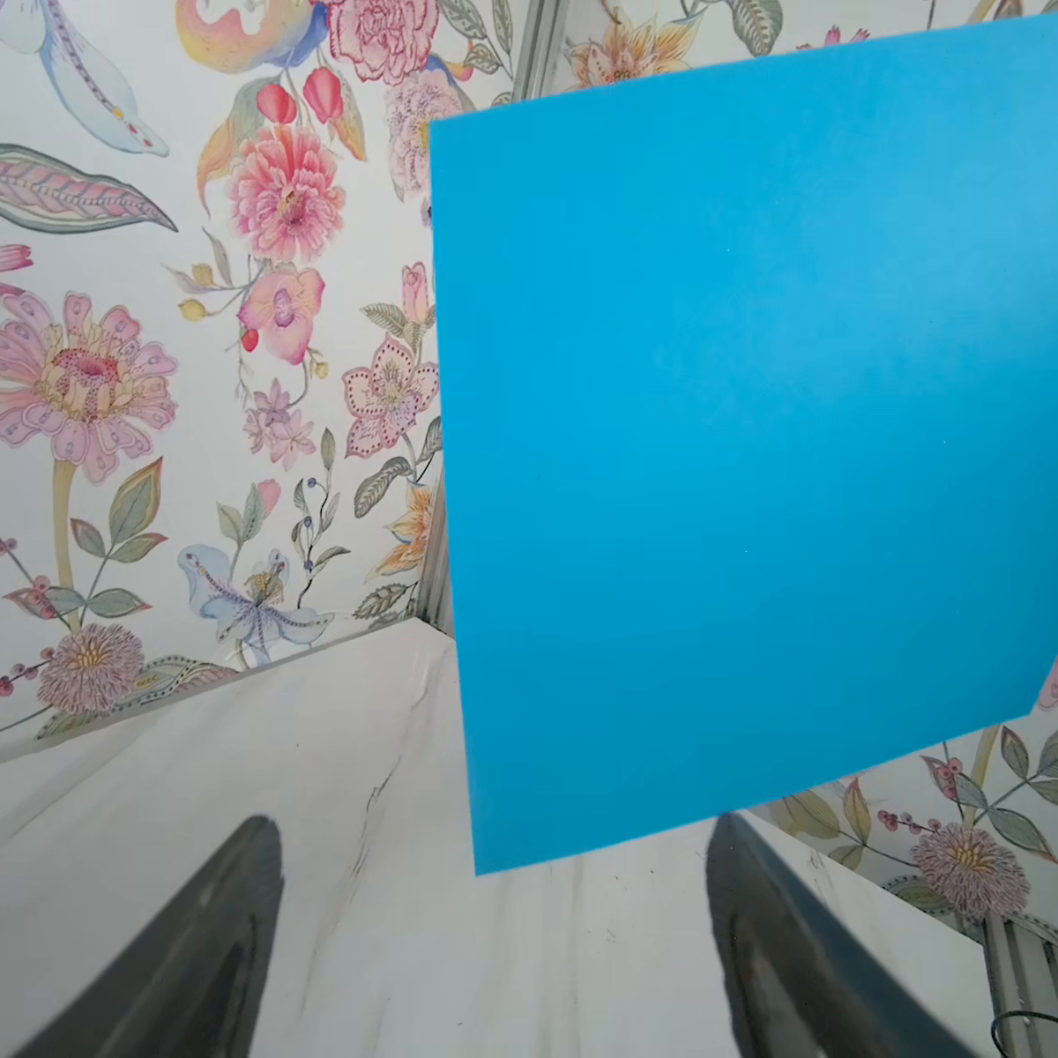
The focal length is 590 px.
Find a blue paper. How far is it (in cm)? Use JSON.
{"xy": [823, 288], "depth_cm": 13.8}
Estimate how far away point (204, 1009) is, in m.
0.07
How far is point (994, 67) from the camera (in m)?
0.13
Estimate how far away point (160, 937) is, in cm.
6.9
